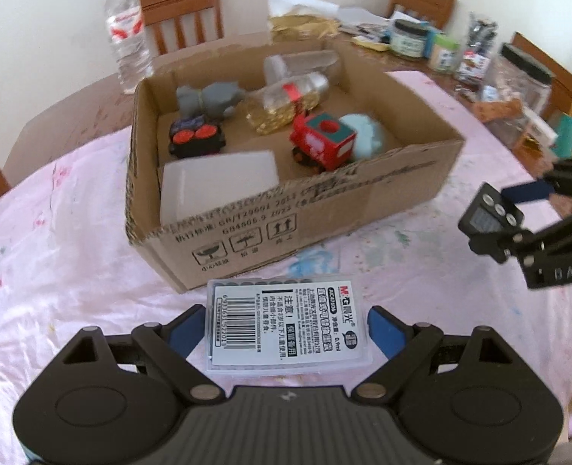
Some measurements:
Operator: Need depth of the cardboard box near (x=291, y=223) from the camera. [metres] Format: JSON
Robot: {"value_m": 0.179}
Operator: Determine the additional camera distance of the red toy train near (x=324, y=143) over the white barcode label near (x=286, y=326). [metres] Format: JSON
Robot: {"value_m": 0.065}
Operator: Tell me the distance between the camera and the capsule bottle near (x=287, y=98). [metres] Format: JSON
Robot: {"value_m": 0.253}
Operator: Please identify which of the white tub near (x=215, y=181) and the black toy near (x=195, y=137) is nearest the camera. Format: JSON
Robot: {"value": "white tub"}
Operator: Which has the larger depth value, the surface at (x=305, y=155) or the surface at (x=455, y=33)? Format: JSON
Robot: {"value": "surface at (x=455, y=33)"}
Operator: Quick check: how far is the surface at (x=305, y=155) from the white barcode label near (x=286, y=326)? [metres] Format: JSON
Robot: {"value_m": 0.150}
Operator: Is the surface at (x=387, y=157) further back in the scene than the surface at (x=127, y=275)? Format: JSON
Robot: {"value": false}
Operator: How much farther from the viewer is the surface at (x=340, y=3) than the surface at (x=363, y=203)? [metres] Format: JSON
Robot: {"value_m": 0.861}
